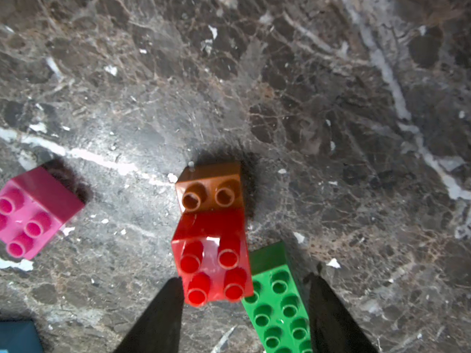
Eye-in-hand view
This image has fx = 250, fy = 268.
Q1. For a student exercise: find the displacement, in the gripper frame, from the fingertips to the orange-red brick at (211, 255). Answer in meters. Format: JSON Use signs: + is left and down and forward.
A1. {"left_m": 0.014, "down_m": -0.002, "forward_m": 0.014}

Q2. As seen by the hand camera, should the hand move up or down to line up on the green brick at (277, 307)? Format: JSON
A2. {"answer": "down"}

Q3. in gripper frame, up/down to the brown-orange brick at (210, 186) (meters)? Format: JSON Count down as positive.
A3. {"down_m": -0.020}

Q4. Where's the green brick at (277, 307) relative to the claw, left or right? Format: JSON
A4. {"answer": "right"}

Q5. Could you work out how far sideways the hand must move to line up with the brown-orange brick at (210, 186) (meters)? Format: JSON Use signs: + is left.
A5. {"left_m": 0.016}

Q6. What is the remaining forward travel for the fingers to reach the brown-orange brick at (210, 186) (meters)? Format: JSON
A6. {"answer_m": 0.036}

Q7. Forward distance along the approach axis, fingertips to the green brick at (277, 307) (meters)? Format: JSON
A7. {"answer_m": 0.024}

